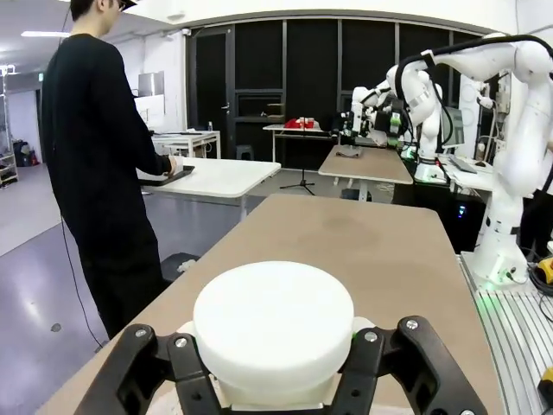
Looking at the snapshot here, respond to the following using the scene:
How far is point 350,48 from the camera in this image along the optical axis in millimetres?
4098

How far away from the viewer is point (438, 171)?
186.4cm

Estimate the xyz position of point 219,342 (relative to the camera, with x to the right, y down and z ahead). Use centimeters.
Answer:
(-1.8, 4.1, 9.3)

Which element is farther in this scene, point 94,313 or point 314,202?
point 94,313

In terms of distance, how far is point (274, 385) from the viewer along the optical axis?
0.086m

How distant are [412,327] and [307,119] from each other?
445.0 centimetres

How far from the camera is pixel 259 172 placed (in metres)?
1.466

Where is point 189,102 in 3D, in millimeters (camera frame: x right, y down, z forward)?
(-1561, -2014, 5304)

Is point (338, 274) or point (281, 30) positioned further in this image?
point (281, 30)

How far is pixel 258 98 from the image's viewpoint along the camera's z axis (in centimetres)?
486.0

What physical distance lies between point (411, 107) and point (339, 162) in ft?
4.414

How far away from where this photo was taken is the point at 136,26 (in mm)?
4214

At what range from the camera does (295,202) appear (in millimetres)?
1049

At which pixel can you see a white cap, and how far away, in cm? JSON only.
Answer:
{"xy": [274, 330], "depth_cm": 9.5}

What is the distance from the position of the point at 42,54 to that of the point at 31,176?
8.019ft

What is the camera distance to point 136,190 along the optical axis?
1.026 m

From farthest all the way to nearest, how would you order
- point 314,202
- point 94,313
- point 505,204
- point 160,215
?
point 160,215 → point 94,313 → point 314,202 → point 505,204

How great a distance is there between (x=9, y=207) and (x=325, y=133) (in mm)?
4781
